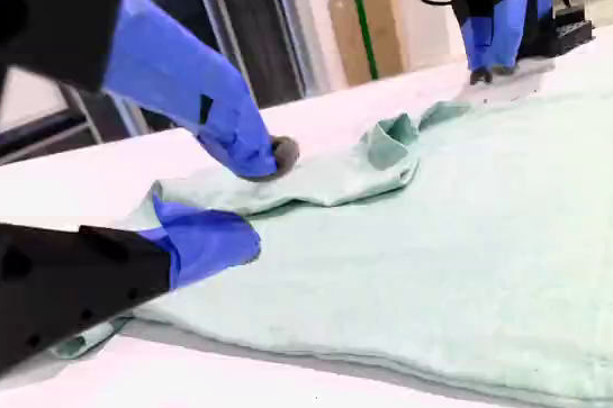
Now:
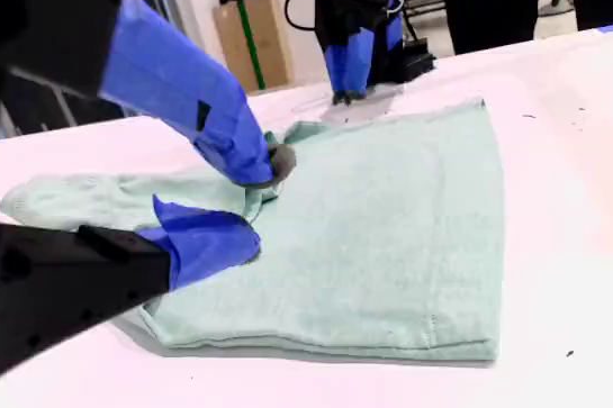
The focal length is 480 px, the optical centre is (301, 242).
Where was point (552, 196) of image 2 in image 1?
out of view
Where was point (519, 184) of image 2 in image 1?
out of view
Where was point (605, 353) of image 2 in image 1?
out of view
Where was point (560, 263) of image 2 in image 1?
out of view
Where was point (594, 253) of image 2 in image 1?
out of view
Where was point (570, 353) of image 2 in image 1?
out of view
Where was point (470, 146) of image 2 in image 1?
out of view
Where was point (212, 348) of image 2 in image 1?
[311, 365]
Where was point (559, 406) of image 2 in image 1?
out of view
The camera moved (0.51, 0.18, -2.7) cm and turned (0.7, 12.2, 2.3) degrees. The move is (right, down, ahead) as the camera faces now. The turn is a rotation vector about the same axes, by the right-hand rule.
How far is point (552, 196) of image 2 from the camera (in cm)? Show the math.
In image 1: out of view, so can't triangulate
Depth ≈ 21.7 cm
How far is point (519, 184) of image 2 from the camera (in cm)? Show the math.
In image 1: out of view, so can't triangulate
Depth ≈ 23.4 cm
